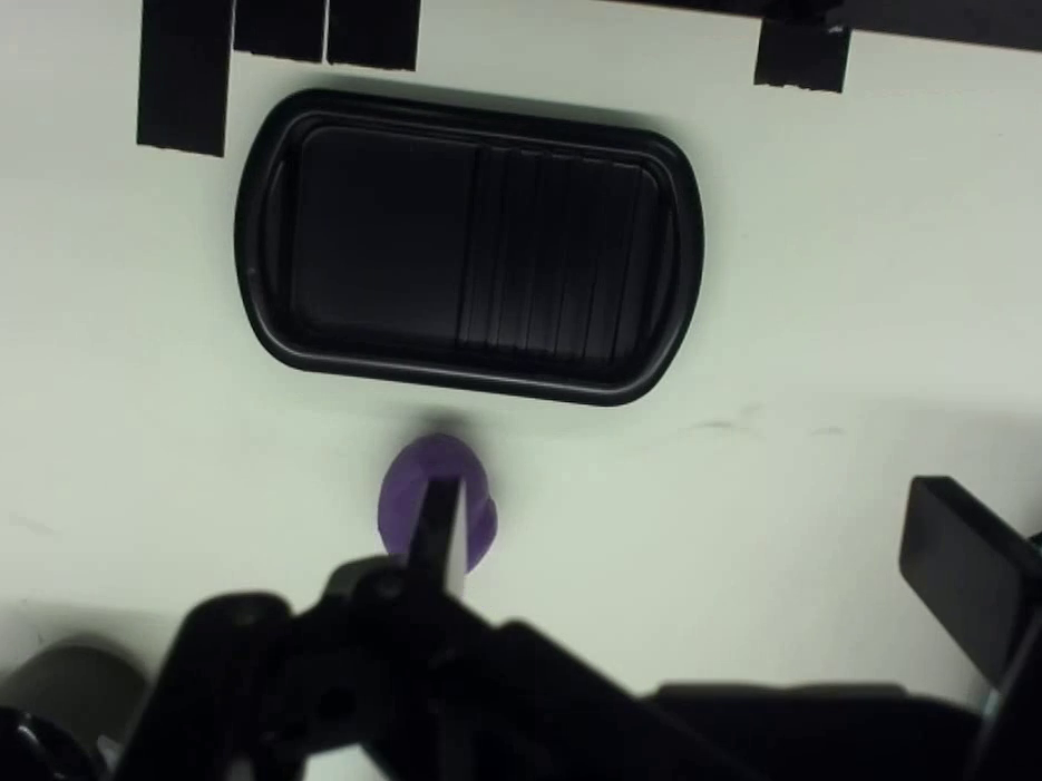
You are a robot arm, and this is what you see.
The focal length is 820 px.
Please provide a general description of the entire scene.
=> A black tray with a partly ridged base rests on a pale surface, with strips of black material along the top edge. Below the tray is a rounded purple object, partly hidden by a dark gripper finger. Other dark gripper parts fill the lower area, and a grey rounded object is partly visible at the lower left.
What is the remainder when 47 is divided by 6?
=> The remainder when 47 is divided by 6 is 5.
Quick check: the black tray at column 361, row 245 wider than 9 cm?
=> yes
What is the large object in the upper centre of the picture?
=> It is a black tray with rounded corners and a ridged section on its right side.
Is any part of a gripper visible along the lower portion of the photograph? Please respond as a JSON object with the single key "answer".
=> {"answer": "yes"}
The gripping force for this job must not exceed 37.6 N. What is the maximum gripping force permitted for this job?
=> The maximum permitted gripping force is 37.6 N.
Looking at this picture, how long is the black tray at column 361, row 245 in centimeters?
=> 26.5 cm
